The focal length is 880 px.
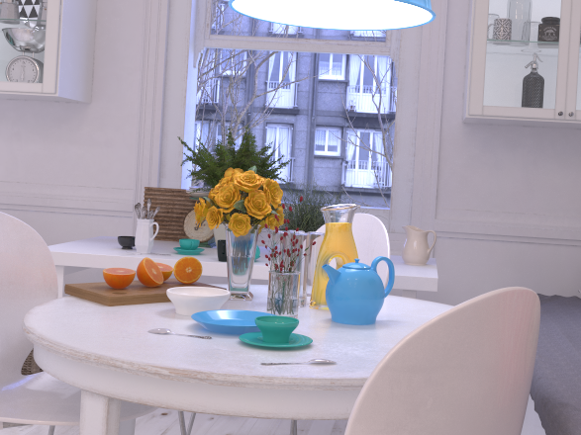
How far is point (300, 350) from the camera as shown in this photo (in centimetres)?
171

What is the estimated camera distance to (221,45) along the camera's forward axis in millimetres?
4345

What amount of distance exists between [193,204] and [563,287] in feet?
5.70

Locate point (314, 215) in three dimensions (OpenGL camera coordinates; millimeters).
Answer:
(97, 11, -3558)

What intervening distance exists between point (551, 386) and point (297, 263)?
70 centimetres

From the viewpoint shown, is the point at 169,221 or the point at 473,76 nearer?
the point at 473,76

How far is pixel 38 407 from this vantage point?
1963 mm

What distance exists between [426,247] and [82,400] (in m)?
2.06

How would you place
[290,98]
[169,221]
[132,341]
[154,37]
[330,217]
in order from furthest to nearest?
[290,98] → [154,37] → [169,221] → [330,217] → [132,341]

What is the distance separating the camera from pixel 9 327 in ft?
7.00

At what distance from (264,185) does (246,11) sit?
0.58 metres

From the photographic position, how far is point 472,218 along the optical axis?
4.06 metres

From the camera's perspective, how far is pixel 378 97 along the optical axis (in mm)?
7419

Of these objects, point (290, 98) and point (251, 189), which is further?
point (290, 98)

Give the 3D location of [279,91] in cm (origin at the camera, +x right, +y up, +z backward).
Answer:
(-9, 109, -755)

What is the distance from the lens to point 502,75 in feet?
11.9

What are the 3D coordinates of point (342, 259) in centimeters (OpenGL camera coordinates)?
(13, -11, -222)

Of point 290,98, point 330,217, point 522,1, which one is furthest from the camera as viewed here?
point 290,98

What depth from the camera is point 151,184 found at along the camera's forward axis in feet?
14.1

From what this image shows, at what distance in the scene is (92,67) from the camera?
4.30 meters

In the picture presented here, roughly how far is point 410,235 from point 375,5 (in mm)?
1166

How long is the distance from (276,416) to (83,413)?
1.26 ft
